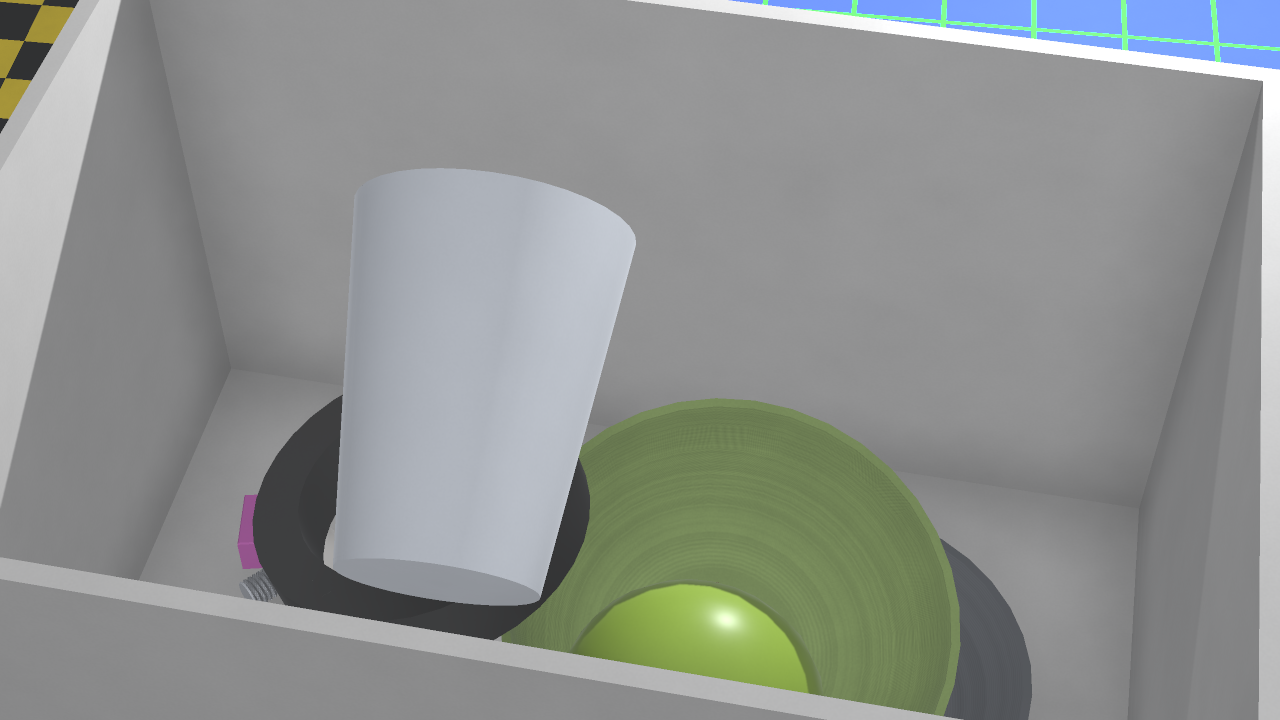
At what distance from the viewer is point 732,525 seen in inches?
29.23

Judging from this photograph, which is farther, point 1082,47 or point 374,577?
point 1082,47

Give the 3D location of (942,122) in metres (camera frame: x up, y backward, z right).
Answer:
(0.078, -0.690, 0.099)

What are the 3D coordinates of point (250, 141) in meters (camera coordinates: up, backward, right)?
(0.079, -0.761, -0.141)

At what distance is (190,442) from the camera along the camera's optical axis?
2.712 feet

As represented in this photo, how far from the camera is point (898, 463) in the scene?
2.700 feet

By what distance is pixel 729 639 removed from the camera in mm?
614

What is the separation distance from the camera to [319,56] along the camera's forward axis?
0.72 meters

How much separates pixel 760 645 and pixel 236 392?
31.7 cm

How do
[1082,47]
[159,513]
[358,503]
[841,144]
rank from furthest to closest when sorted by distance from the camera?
[159,513] → [841,144] → [1082,47] → [358,503]

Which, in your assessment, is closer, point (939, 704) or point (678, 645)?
point (678, 645)

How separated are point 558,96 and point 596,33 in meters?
0.03

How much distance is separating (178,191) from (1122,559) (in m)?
0.38

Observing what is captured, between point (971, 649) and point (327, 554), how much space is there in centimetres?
23.6

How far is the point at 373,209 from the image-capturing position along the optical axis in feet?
2.02

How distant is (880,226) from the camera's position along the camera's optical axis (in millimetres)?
730

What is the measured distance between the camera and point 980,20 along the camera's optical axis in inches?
39.89
